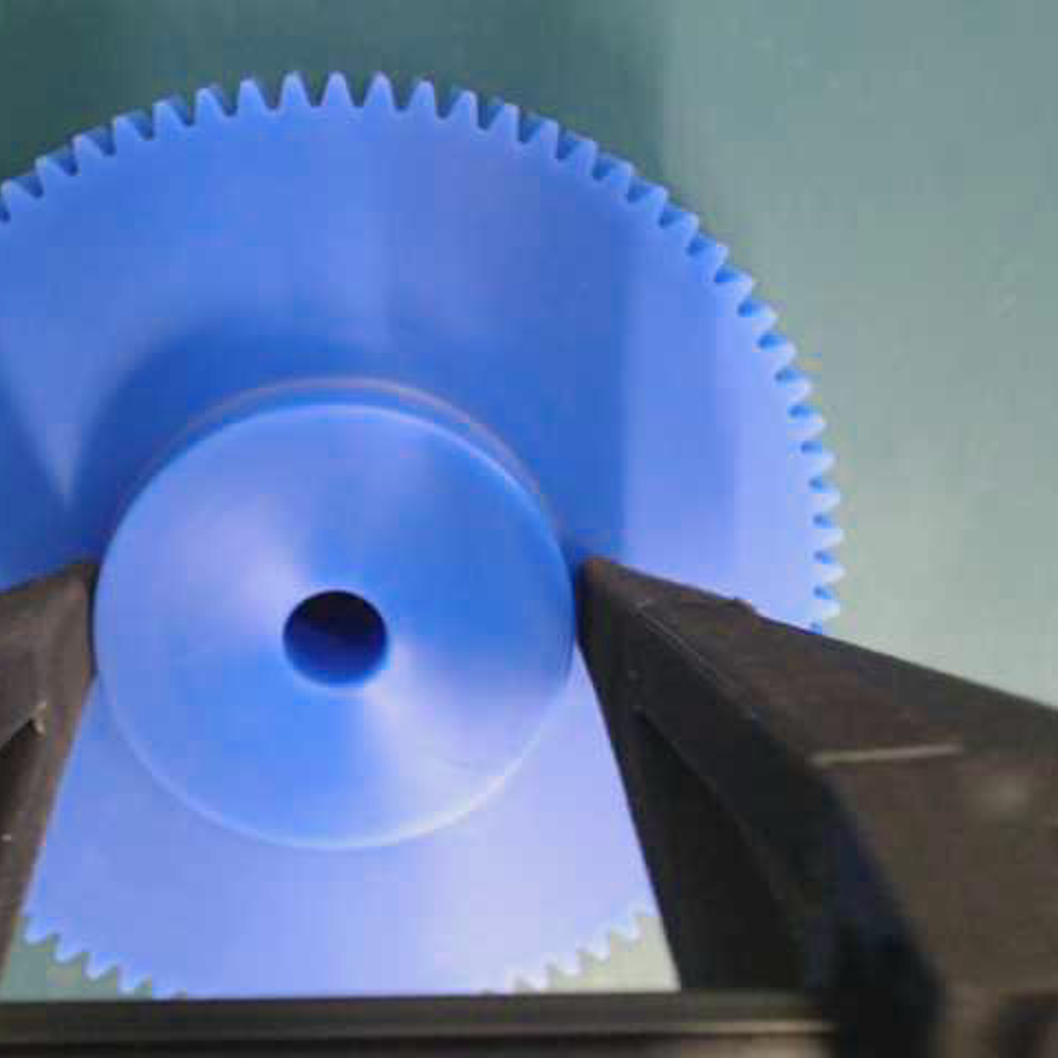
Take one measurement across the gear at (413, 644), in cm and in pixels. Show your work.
Physical size: about 11.2 cm
Edge pixels: (75, 139), (605, 930)
Size in pixels = sqrt((605 - 75)^2 + (930 - 139)^2) = 952 px
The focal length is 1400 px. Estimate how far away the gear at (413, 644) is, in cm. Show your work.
Depth = focal length * physical size / size in pixels = 1400 * 11.2 / 952 = 16.5 cm
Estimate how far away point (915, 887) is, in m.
0.089
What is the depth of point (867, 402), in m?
0.179
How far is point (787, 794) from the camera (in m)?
0.104
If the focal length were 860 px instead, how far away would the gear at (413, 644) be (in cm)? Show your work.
Depth = focal length * physical size / size in pixels = 860 * 11.2 / 952 = 10.1 cm
